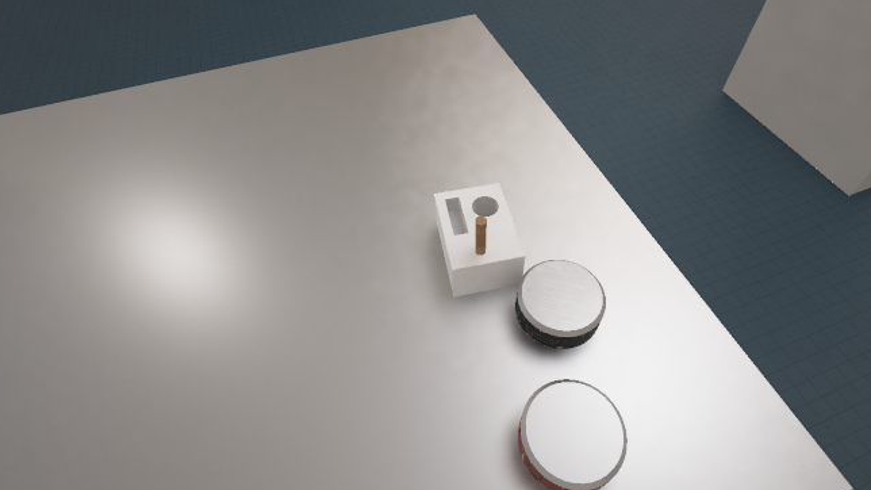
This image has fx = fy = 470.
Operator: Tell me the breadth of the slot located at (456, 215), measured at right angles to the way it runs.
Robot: 15 millimeters
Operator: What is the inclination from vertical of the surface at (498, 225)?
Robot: 90 degrees
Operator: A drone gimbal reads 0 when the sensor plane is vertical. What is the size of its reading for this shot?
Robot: 54 degrees
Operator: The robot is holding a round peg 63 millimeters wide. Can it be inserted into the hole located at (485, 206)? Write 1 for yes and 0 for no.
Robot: 0
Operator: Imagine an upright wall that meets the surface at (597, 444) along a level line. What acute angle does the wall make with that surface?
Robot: 90 degrees
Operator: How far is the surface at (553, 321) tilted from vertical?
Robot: 88 degrees
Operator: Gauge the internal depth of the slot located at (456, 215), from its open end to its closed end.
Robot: 19 millimeters
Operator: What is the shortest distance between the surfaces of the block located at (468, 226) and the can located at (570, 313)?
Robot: 5 millimeters
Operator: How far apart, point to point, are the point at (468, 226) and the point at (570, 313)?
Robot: 132 millimeters
